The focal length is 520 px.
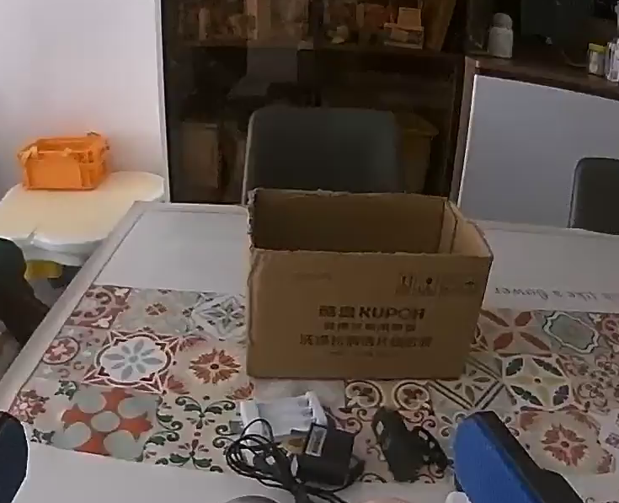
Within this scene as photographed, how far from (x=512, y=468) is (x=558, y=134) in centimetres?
141.7

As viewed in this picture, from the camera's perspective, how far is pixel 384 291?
0.473m

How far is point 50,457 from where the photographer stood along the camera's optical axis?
0.400 m

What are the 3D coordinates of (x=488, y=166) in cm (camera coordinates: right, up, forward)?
(49.2, 23.1, 134.7)

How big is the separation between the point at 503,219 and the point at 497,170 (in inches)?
5.77

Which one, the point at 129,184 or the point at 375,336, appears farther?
the point at 129,184

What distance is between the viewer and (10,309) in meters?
0.614

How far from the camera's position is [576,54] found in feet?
4.979

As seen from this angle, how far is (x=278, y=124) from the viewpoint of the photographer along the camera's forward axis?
1.189 meters

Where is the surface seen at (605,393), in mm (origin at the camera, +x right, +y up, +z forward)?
(355, -160, 523)

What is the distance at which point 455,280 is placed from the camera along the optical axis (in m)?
0.476

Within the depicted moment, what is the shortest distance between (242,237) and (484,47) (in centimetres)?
109.6

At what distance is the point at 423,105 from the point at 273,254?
125.3 cm

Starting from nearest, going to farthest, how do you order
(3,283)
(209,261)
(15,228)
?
(3,283), (209,261), (15,228)

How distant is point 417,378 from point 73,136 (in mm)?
1680

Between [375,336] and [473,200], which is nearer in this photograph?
[375,336]

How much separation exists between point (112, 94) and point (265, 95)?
61.7 cm

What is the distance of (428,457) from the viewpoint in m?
0.437

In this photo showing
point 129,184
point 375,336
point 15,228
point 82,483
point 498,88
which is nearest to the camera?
point 82,483

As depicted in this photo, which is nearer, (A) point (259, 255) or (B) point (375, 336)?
(A) point (259, 255)

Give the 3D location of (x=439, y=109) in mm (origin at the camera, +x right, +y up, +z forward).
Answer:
(406, 432, 1521)

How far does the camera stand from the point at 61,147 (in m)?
1.681

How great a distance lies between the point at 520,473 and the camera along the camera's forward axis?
0.085m
